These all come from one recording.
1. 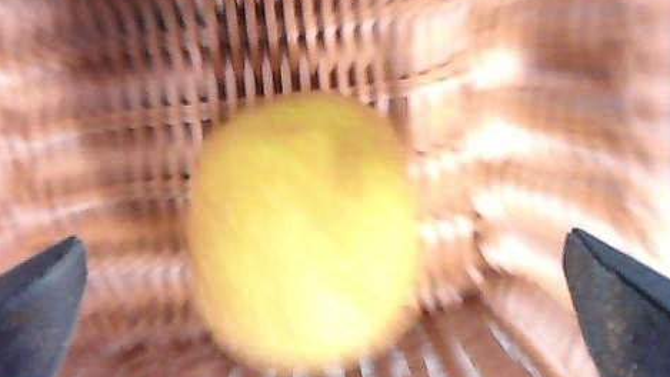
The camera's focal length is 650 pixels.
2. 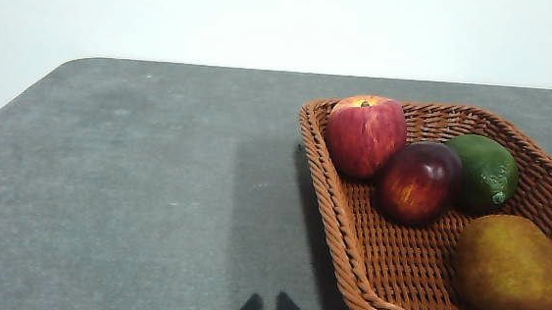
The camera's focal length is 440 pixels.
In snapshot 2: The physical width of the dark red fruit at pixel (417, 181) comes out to 0.07 m.
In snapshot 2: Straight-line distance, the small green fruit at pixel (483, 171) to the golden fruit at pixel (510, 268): 0.12 m.
